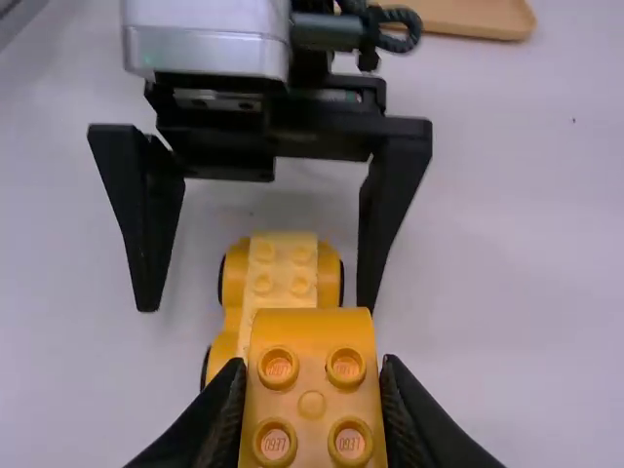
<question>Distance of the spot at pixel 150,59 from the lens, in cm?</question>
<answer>The camera is 10.3 cm from the spot at pixel 150,59.</answer>
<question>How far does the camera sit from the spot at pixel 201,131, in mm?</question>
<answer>Somewhere near 168 mm.</answer>
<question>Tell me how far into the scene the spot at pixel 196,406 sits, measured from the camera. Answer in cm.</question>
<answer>Its depth is about 6.8 cm.</answer>
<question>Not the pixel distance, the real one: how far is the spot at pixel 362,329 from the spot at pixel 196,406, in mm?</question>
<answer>It comes to 45 mm.</answer>
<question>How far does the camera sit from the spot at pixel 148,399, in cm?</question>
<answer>It's roughly 17.3 cm from the lens.</answer>
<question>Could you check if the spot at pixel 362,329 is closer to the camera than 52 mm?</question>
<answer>no</answer>
